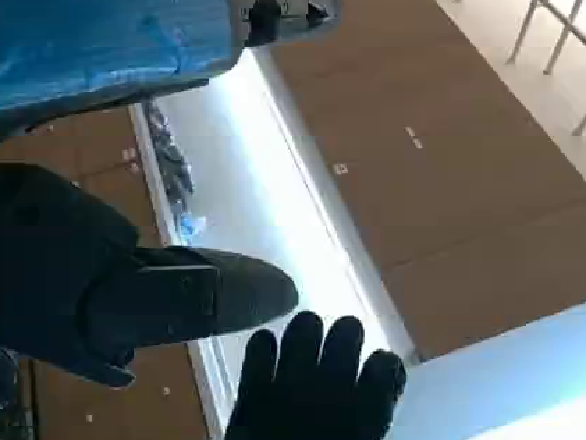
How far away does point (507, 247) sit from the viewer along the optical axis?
73.23 inches

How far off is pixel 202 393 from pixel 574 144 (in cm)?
188.4

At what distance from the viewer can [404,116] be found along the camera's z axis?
7.205 feet

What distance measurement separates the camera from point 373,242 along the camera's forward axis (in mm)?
1941

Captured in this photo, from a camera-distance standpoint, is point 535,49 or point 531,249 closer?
point 531,249

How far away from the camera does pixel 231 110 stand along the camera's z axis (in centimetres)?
271.4

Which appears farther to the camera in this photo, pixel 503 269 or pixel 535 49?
pixel 535 49

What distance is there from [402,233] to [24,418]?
1.355 m

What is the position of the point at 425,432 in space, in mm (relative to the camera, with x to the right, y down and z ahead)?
(220, 355, 960)

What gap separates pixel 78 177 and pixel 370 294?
1295 mm

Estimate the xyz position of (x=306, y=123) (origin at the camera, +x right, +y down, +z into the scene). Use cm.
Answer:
(5.6, -40.0, 224.8)

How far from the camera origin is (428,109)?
2194mm

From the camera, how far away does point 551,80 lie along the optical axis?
2.609m

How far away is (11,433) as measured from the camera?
1532 millimetres

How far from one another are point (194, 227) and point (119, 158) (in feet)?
1.458

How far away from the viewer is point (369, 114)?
87.72 inches

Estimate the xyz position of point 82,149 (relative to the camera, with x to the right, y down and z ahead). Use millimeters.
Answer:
(-927, -310, 2328)

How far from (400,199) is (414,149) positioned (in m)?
0.230

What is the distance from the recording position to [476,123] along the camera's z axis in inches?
83.89

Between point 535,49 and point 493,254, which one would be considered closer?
point 493,254

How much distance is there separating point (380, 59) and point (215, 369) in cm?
145.3
